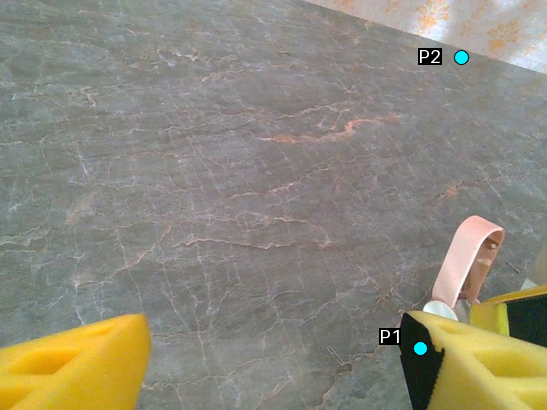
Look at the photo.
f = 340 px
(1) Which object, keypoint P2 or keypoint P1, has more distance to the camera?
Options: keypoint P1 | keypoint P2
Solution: keypoint P2
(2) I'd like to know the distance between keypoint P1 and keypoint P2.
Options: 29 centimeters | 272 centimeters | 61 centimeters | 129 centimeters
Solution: 61 centimeters
